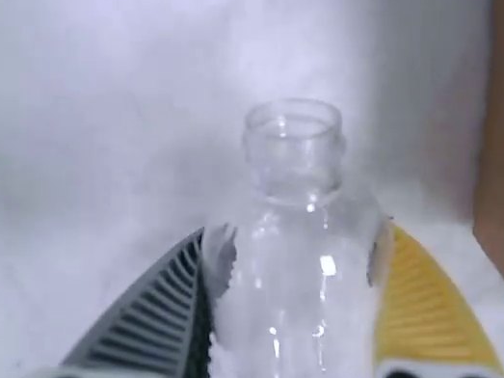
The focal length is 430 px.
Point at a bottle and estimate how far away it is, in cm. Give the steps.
Location: (291, 244)
Endpoints: (202, 247), (389, 247)
Size in pixels = 389 − 202 = 187 px
Actual size ≈ 4.6 cm
Depth = focal length × actual size ÷ size in pixels = 430 × 4.6 ÷ 187 = 10.6 cm
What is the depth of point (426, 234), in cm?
13.6
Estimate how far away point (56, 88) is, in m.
0.120
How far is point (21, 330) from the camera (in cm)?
14.4
